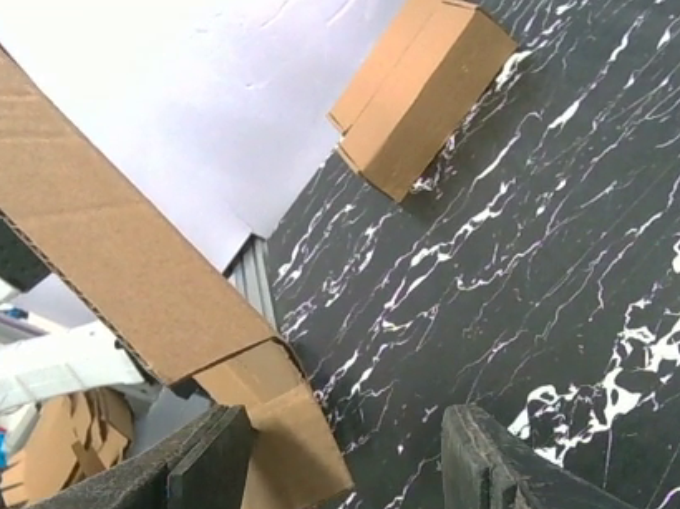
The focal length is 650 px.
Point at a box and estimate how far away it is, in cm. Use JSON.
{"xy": [443, 48], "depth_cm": 58.7}
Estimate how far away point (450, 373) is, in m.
0.46
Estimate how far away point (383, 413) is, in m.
0.50
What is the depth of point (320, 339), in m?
0.64
